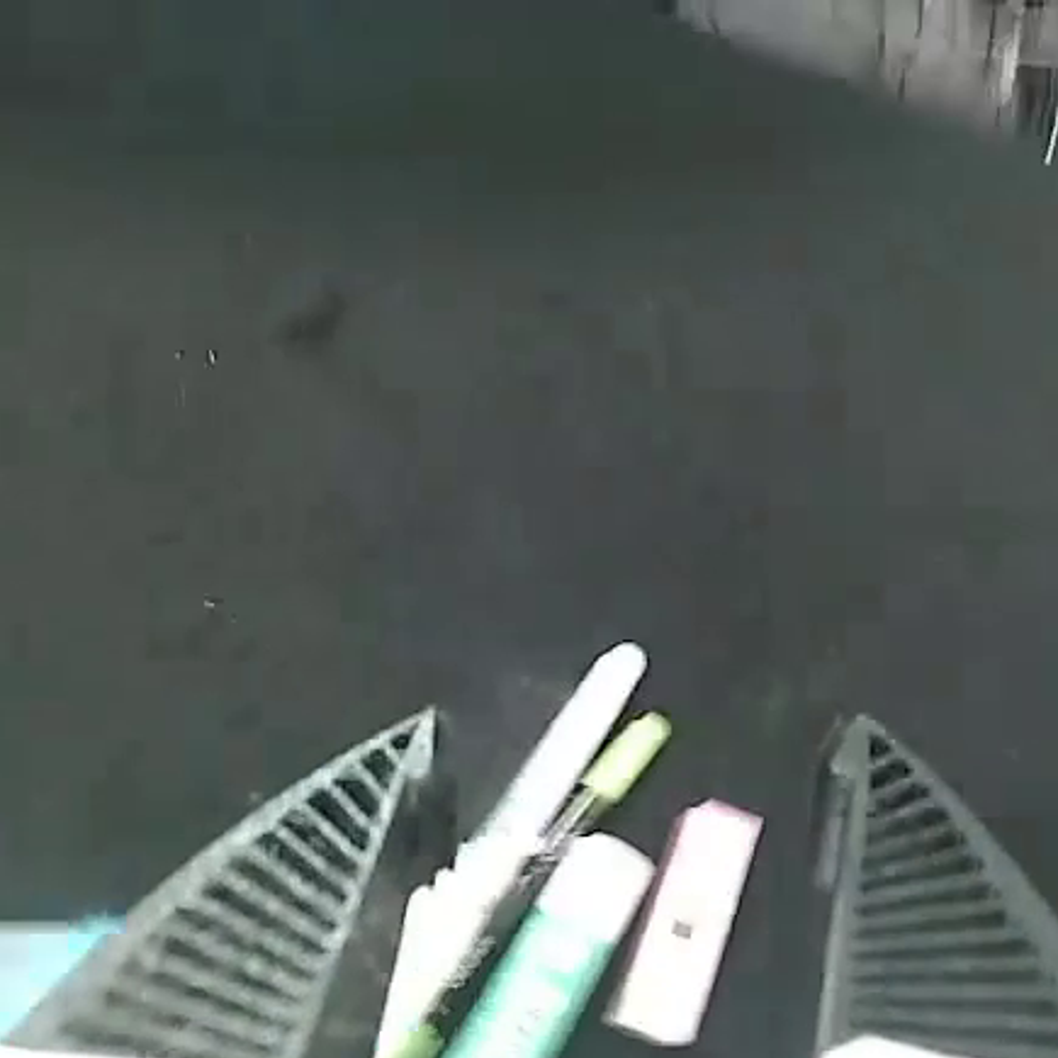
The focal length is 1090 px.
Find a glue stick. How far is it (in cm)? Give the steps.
Position in the image: (541, 991)
Edge pixels: (493, 972), (574, 1020)
Size in the image = √((574 - 493)² + (1020 - 972)²) = 94 px
Physical size ≈ 2.4 cm
Distance = focal length · physical size / size in the image = 1090 · 2.4 / 94 = 27.8 cm
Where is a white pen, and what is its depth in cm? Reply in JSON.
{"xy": [565, 743], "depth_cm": 30.3}
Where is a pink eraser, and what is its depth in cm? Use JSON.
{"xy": [689, 920], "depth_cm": 29.3}
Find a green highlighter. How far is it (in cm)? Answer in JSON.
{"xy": [623, 757], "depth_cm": 30.3}
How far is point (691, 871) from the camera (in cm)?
29.8
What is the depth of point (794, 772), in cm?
31.2
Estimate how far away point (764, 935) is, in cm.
29.6
